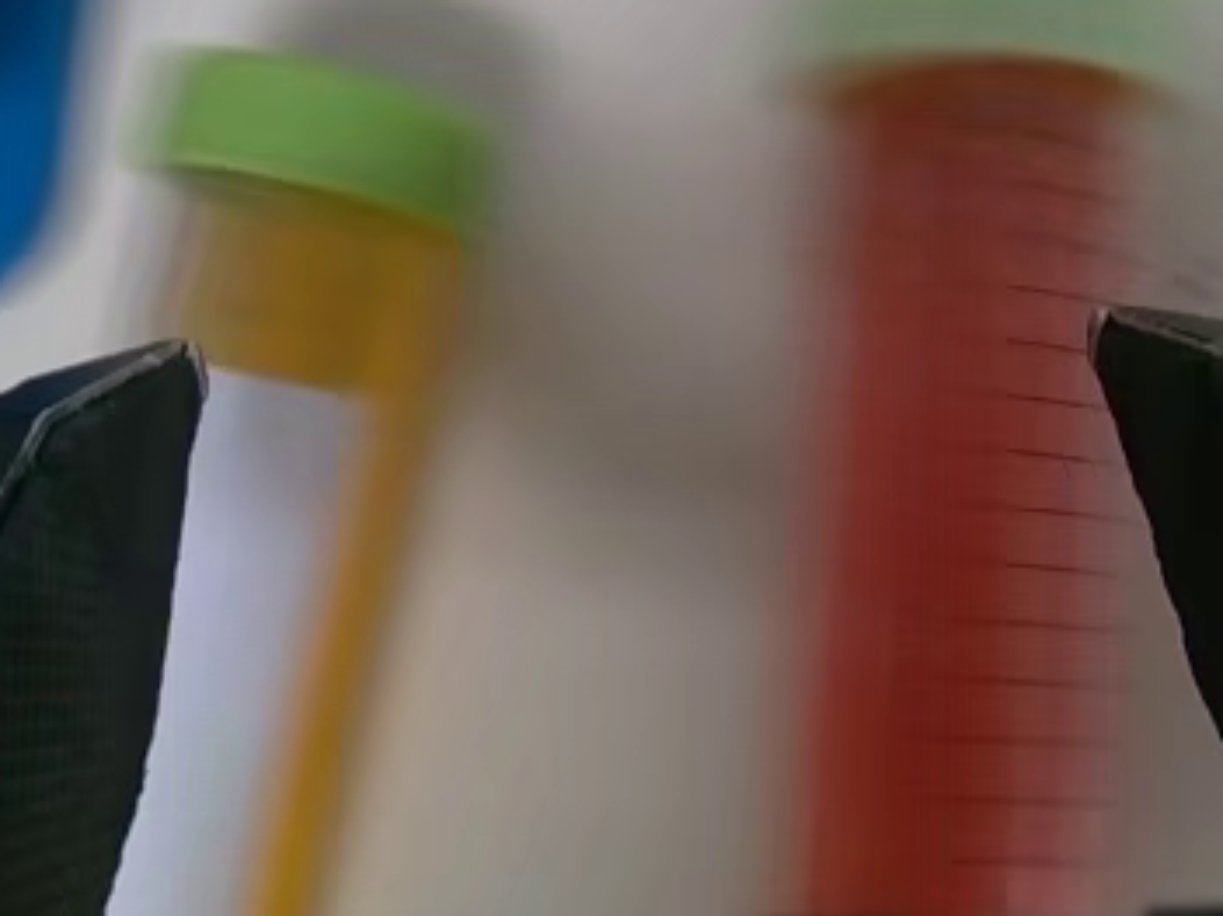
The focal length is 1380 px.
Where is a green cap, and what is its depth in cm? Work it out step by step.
Position in the image: (294, 120)
Edge pixels: (166, 97), (493, 167)
Apparent span = sqrt((493 - 166)^2 + (167 - 97)^2) = 334 px
Physical span: about 3.1 cm
Depth = focal length * physical span / apparent span = 1380 * 3.1 / 334 = 12.8 cm
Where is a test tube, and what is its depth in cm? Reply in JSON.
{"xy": [991, 64], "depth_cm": 12.3}
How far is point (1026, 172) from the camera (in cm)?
12.3
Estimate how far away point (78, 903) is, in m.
0.075
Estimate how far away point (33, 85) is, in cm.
15.3
